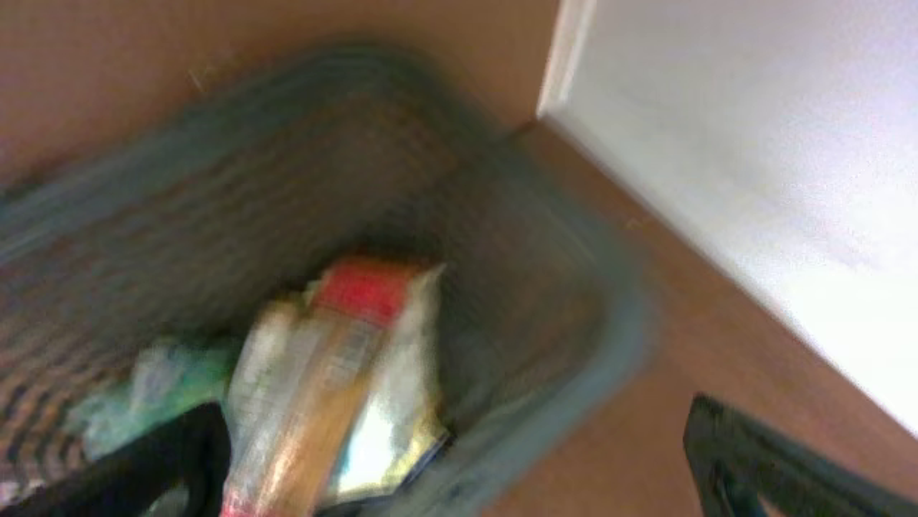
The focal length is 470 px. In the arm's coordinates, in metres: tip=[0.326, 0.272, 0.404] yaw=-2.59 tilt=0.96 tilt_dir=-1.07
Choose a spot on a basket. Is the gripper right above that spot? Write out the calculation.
Basket: pixel (336, 158)
Going straight down, the gripper lands at: (436, 473)
Gap right in the image ≈ -0.090 m
Gap up in the image ≈ 0.245 m
Image right, in the arm's axes = (cos(yaw), sin(yaw)) = (cos(-2.59), sin(-2.59)) = (-0.852, -0.524)
Image up, in the arm's axes = (-sin(yaw), cos(yaw)) = (0.524, -0.852)
Move = gap right · image right + gap up · image up = -0.090 · (-0.852, -0.524) + 0.245 · (0.524, -0.852) = (0.205, -0.162) m
Target = tip + move = (0.326, 0.272) + (0.205, -0.162) = (0.531, 0.110) m
Distance to move = √(0.205² + (-0.162)²) = 0.261 m
Lined up (within 0.02 m)? 0.261 ≥ 0.02, so no
